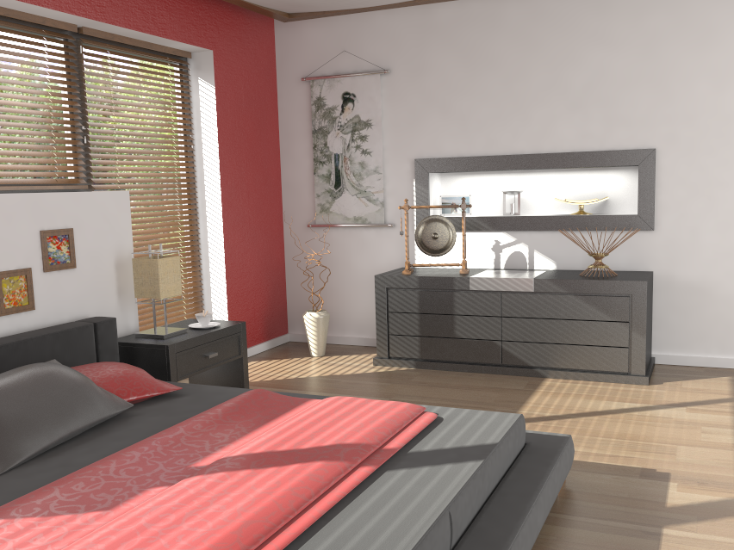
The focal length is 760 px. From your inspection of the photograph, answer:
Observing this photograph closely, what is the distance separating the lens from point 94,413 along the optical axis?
285 cm

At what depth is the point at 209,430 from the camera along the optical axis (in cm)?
271

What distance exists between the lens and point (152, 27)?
4525 millimetres

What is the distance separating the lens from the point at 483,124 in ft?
17.0

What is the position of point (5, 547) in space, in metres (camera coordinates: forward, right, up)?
(1.86, -0.88, -0.66)

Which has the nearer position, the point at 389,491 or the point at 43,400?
the point at 389,491

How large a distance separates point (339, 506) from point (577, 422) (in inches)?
78.6

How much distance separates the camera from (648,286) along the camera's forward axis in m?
4.42

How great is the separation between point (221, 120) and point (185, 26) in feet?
2.12

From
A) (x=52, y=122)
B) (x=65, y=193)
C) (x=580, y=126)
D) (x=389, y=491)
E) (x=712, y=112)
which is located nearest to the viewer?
(x=389, y=491)

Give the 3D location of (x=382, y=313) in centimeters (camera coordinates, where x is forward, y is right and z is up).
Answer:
(504, 11, -26)

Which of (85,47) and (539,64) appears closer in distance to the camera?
(85,47)

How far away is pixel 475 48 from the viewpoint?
515cm

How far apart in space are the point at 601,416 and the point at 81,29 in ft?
11.4

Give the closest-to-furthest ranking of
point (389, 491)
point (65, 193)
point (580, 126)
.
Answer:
point (389, 491), point (65, 193), point (580, 126)

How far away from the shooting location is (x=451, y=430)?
8.91ft

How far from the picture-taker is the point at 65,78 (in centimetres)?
422

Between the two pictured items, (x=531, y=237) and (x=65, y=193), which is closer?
(x=65, y=193)

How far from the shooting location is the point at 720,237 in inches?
183

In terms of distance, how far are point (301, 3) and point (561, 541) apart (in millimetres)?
3666

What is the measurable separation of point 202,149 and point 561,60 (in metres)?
2.43

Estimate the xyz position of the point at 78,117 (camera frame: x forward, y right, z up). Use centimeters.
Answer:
(424, -158, 86)

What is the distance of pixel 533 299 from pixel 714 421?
4.21 feet
